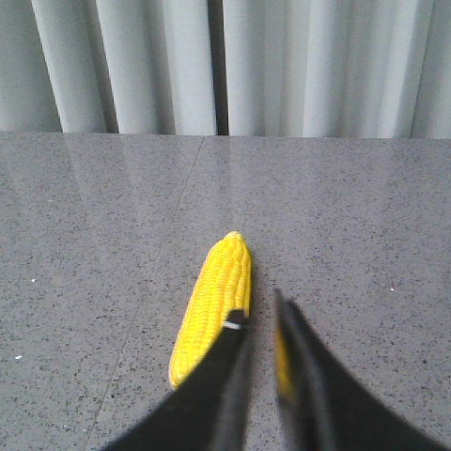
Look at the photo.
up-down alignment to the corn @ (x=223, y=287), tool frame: Down: 4.3 inches.
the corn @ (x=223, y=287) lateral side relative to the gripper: Left.
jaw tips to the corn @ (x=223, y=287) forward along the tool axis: 8.8 inches.
